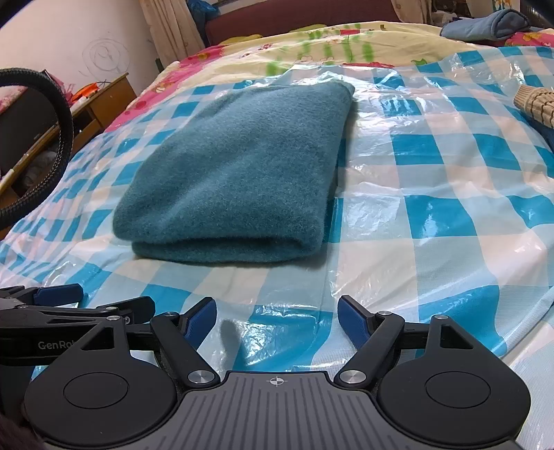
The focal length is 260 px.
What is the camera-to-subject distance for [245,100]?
297 millimetres

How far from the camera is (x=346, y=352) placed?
14.2 centimetres

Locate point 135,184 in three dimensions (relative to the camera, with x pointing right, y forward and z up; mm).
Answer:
(-156, 248, 63)

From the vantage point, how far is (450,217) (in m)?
0.176

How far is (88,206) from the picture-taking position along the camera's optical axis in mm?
373

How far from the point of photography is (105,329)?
69 millimetres

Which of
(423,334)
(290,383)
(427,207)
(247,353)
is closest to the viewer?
(290,383)

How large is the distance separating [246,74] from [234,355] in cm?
65.6

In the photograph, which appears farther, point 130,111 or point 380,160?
point 130,111

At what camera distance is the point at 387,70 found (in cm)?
39.2

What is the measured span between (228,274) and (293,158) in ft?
0.346

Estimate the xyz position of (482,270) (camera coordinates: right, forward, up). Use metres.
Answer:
(0.138, 0.135, -0.019)

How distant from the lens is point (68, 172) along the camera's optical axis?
24.29 inches

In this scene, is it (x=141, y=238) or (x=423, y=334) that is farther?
(x=141, y=238)

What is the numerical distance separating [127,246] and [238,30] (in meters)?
2.207

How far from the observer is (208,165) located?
0.235 meters

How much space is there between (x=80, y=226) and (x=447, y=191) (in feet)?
1.701

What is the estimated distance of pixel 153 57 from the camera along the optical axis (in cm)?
178.8

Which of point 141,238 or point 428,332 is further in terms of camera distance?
point 141,238

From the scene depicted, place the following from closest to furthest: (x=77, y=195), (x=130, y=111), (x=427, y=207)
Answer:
1. (x=427, y=207)
2. (x=77, y=195)
3. (x=130, y=111)

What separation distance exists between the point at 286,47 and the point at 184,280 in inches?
28.15

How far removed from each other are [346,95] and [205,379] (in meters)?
0.341

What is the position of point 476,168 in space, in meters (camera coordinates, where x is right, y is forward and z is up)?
(0.212, 0.209, 0.079)
